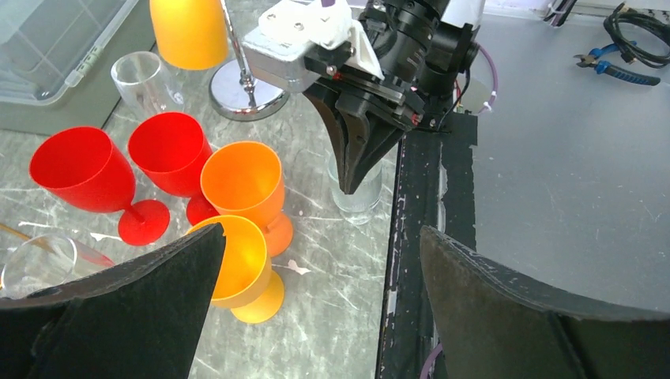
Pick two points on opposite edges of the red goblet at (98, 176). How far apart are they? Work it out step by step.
True size: about 18.1 cm
Edge pixels: (45, 141), (168, 222)
Size in pixels = sqrt((168 - 45)^2 + (222 - 141)^2) = 147 px
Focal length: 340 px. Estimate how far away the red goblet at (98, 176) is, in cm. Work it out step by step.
Depth = focal length * true size / size in pixels = 340 * 18.1 / 147 = 41.9 cm
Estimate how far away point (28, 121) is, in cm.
53.5
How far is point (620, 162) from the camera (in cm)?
55.7
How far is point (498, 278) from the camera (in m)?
0.088
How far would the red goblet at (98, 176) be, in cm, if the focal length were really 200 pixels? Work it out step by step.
Depth = focal length * true size / size in pixels = 200 * 18.1 / 147 = 24.6 cm
